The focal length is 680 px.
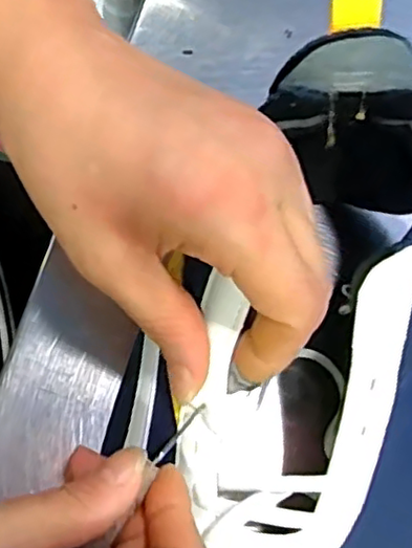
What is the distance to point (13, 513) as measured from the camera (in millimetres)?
190

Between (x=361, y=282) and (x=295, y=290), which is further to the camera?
(x=361, y=282)

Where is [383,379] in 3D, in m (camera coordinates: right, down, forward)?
(0.058, 0.035, 0.226)

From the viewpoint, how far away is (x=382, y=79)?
0.250 m

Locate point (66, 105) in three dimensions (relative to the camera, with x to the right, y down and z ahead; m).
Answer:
(-0.039, -0.047, 0.192)

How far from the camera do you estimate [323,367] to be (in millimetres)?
279

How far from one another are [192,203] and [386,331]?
84 millimetres

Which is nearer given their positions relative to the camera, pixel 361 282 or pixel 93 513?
pixel 93 513

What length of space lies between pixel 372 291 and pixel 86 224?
0.305ft

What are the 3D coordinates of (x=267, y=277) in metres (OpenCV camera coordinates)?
(0.017, 0.001, 0.189)

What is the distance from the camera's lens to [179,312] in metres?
0.215

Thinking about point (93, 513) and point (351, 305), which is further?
point (351, 305)

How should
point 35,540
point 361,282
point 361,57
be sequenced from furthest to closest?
point 361,57
point 361,282
point 35,540

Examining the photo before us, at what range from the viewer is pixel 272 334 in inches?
8.04

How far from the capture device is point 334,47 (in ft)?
0.779

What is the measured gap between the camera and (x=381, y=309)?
0.222 metres

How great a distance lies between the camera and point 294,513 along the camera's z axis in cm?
23.2

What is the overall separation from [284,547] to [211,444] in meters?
0.044

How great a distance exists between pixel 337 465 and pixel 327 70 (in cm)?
13.7

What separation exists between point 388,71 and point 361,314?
8.8 centimetres

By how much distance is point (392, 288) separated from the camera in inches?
8.76

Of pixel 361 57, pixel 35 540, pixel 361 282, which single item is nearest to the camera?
pixel 35 540

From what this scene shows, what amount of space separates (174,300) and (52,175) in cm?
5.3
